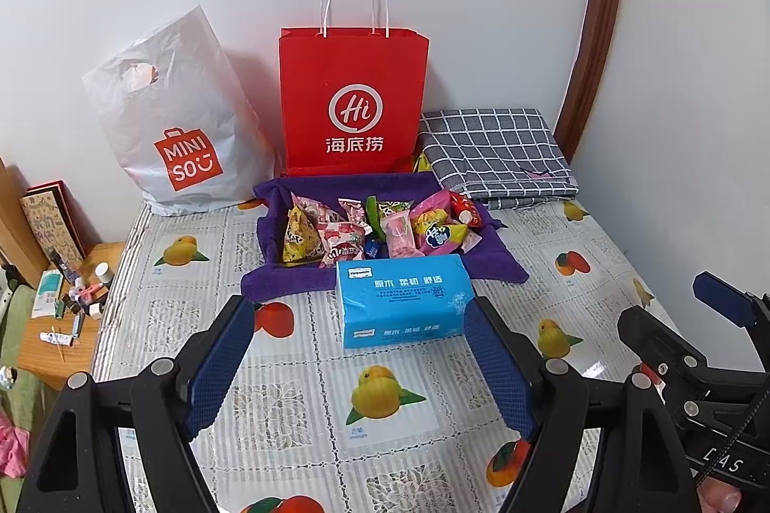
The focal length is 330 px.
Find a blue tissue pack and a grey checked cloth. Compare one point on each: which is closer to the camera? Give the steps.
Blue tissue pack: pixel (401, 299), depth ~ 33.5 cm
Grey checked cloth: pixel (501, 158), depth ~ 59.9 cm
Depths: 33.5 < 59.9
Closer: blue tissue pack
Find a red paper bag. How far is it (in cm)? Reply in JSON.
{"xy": [351, 86], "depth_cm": 45.8}
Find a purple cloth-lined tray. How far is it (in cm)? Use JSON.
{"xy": [490, 261], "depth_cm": 42.1}
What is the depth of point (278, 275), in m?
0.381
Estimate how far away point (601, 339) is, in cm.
34.2
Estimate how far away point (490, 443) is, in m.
0.257
